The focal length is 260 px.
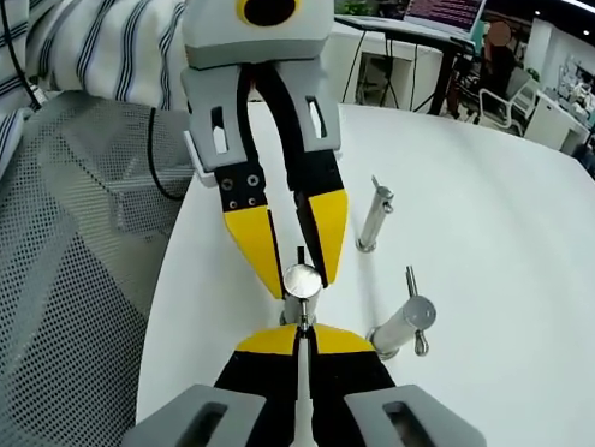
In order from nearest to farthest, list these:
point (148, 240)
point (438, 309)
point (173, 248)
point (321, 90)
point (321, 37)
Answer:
point (321, 37)
point (321, 90)
point (438, 309)
point (173, 248)
point (148, 240)

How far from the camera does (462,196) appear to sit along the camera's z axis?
10.88 inches

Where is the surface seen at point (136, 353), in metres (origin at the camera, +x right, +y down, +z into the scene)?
(-0.145, 0.121, 0.176)

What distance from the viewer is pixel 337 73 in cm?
161.6

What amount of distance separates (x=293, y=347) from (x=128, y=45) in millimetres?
240

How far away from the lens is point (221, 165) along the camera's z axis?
11.4cm

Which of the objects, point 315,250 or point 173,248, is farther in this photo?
point 173,248

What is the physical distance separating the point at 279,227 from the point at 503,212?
297mm

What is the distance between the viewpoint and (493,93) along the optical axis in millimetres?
1323

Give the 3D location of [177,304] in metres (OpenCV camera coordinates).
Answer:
(-0.094, 0.065, 0.177)

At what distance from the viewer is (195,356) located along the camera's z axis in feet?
0.498

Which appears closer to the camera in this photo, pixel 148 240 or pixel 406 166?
pixel 148 240

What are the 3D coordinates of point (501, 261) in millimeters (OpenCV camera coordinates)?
(225, 44, 212)

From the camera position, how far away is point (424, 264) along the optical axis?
21.0 centimetres

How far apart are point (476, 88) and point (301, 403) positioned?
2.172m

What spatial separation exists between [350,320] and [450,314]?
0.292 feet

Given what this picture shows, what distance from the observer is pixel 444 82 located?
21.93 inches

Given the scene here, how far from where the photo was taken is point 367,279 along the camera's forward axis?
0.659 ft

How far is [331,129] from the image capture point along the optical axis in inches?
5.12

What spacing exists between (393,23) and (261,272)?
0.574 m

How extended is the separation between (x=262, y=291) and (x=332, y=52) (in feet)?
5.943

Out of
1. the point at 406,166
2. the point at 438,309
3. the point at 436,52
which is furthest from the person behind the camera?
the point at 436,52

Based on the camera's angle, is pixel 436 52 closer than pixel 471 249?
No
